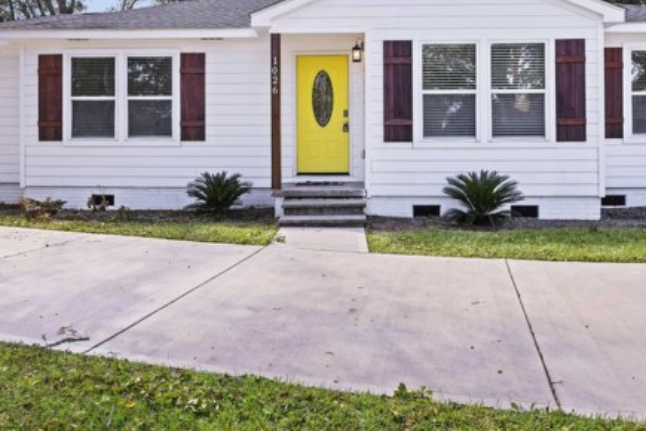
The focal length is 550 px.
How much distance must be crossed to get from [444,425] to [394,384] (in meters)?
0.46

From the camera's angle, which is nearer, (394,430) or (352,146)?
(394,430)

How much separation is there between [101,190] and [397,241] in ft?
17.1

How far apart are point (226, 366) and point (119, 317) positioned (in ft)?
3.91

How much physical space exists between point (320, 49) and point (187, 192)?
315 cm

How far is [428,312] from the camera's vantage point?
426cm

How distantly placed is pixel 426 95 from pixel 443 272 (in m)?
3.68

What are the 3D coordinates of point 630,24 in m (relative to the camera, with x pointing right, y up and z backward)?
(4.72, 2.95, -8.12)

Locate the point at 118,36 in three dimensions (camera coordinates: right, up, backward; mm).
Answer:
(-3296, 2900, -8550)

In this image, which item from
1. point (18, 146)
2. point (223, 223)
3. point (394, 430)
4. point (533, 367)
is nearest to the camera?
point (394, 430)

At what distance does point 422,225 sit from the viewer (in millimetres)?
7913

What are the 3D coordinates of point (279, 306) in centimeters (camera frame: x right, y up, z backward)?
(-33, -67, -440)

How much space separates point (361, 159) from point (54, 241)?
4583mm

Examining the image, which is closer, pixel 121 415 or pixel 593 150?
pixel 121 415

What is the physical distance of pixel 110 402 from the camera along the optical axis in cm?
291

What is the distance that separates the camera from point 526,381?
3.19 m

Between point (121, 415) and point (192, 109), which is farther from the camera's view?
point (192, 109)

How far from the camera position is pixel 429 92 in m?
8.14

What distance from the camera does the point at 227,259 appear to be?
5832mm

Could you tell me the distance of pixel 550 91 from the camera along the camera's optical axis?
314 inches

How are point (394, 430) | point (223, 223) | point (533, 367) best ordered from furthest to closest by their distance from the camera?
point (223, 223) > point (533, 367) > point (394, 430)

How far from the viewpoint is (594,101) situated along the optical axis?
7.97m

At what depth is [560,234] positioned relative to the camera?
23.2ft
